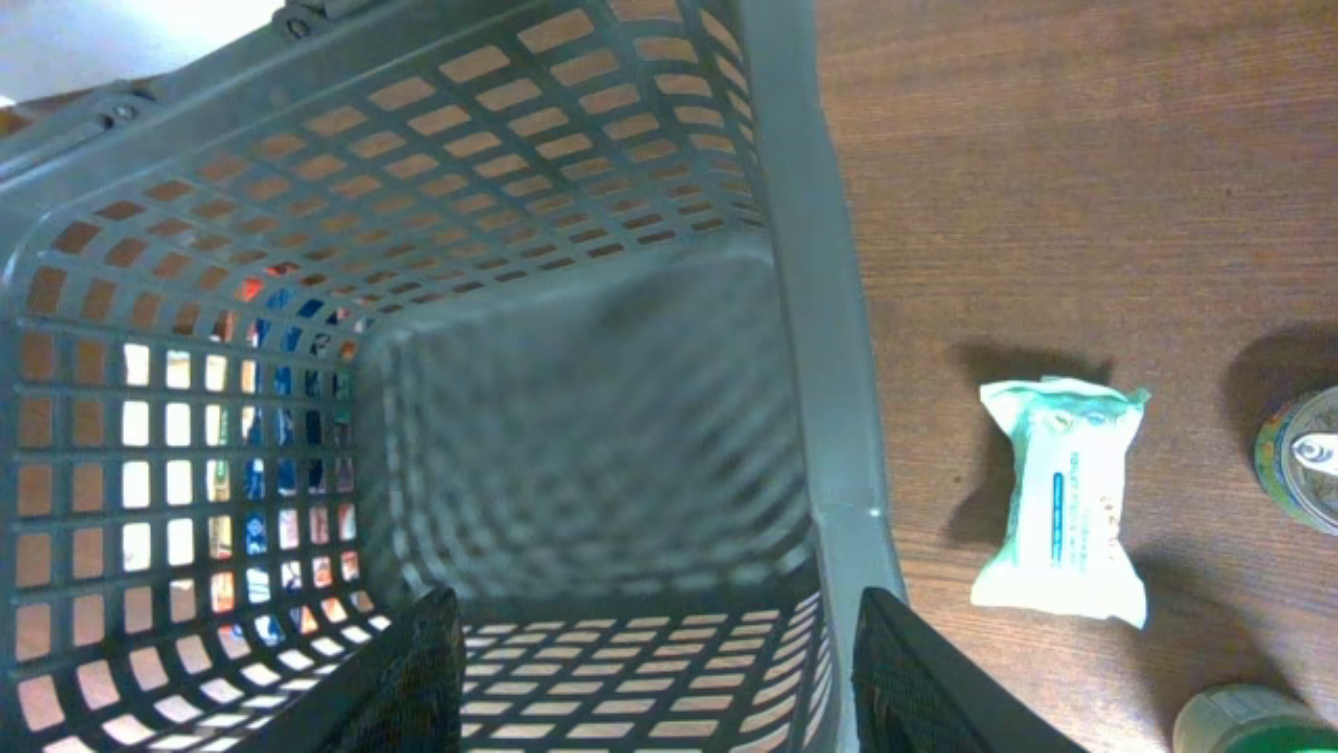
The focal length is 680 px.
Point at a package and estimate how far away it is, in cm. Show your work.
Pixel: (1060, 567)
Edges: (1057, 614), (1069, 380)
Apparent size = sqrt((1069 - 1057)^2 + (614 - 380)^2) = 234 px
Physical size: about 12.2 cm
Depth = focal length * physical size / apparent size = 680 * 12.2 / 234 = 35.5 cm
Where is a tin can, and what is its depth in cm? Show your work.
Pixel: (1299, 436)
Edges: (1296, 398), (1296, 519)
Apparent size = 519 - 398 = 121 px
Physical size: about 5.9 cm
Depth = focal length * physical size / apparent size = 680 * 5.9 / 121 = 33.2 cm
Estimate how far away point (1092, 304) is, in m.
0.38
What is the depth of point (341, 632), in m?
0.46
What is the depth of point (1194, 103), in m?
0.37
